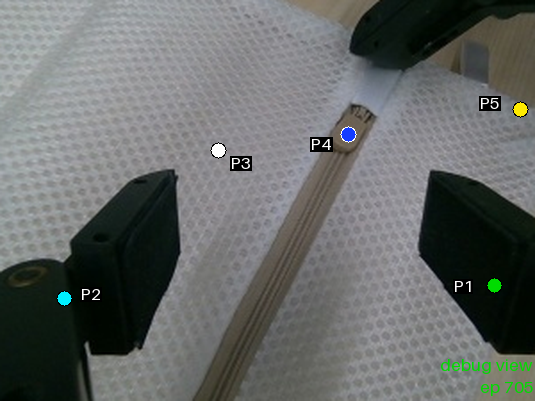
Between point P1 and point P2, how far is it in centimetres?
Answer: 8 cm
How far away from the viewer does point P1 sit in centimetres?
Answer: 7 cm
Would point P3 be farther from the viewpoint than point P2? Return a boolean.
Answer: true
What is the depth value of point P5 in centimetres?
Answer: 17 cm
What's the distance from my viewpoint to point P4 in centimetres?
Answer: 15 cm
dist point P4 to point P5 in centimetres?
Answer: 8 cm
